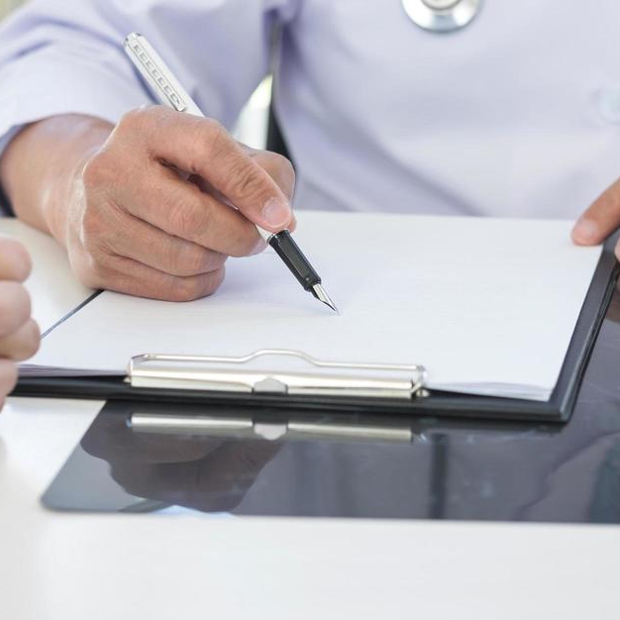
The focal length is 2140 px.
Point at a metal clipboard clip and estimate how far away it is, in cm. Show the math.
Location: (276, 374)
Endpoints: (125, 371), (425, 380)
Apparent size = √((425 − 125)² + (380 − 371)²) = 300 px
Real size ≈ 10.8 cm
Distance from the camera = focal length × real size ÷ apparent size = 2140 × 10.8 ÷ 300 = 77.0 cm
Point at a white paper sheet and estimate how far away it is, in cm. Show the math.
Location: (379, 295)
Endpoints: (43, 344), (589, 282)
Apparent size = √((589 − 43)² + (344 − 282)²) = 550 px
Real size ≈ 22.2 cm
Distance from the camera = focal length × real size ÷ apparent size = 2140 × 22.2 ÷ 550 = 86.4 cm
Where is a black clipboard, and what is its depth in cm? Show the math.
Location: (380, 403)
Endpoints: (18, 394), (586, 360)
Apparent size = √((586 − 18)² + (394 − 360)²) = 569 px
Real size ≈ 20.6 cm
Distance from the camera = focal length × real size ÷ apparent size = 2140 × 20.6 ÷ 569 = 77.5 cm
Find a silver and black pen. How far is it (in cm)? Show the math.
Location: (188, 106)
Endpoints: (128, 37), (334, 313)
Apparent size = √((334 − 128)² + (313 − 37)²) = 344 px
Real size ≈ 15.1 cm
Distance from the camera = focal length × real size ÷ apparent size = 2140 × 15.1 ÷ 344 = 93.9 cm
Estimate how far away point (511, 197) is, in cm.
120.8
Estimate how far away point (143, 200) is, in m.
0.882
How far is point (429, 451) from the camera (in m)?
0.728
